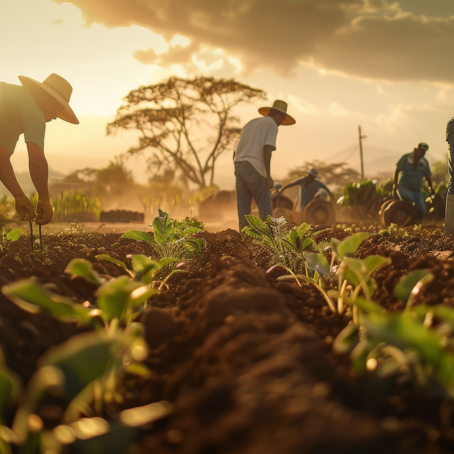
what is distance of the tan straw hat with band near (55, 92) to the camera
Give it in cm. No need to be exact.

Roughly 372cm

